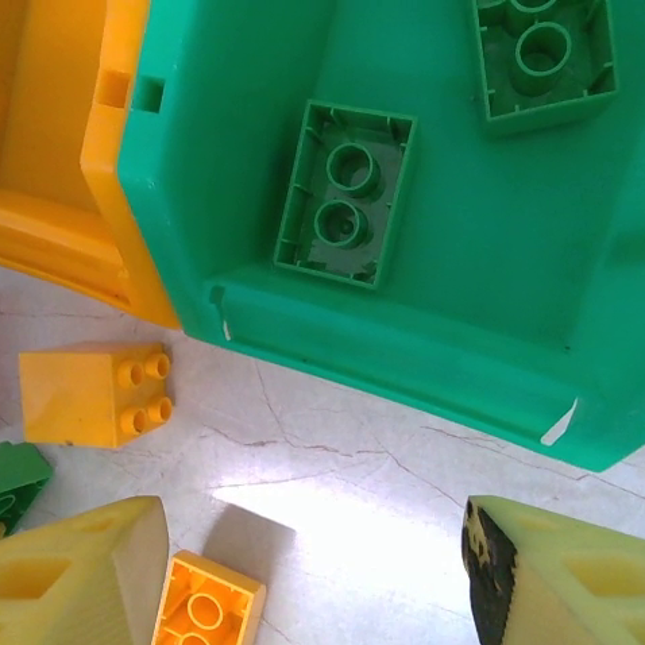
which object is farther from the fingertips, the orange bin at <4, 107> or the yellow brick at <93, 394>? just the name please. orange bin
In the camera frame, which vertical direction should the end effector take to reach the green brick at <547, 50>: down or up? up
To bring the green brick at <547, 50> to the yellow brick at <93, 394>, should the robot move it toward the left or the right side of the image? left
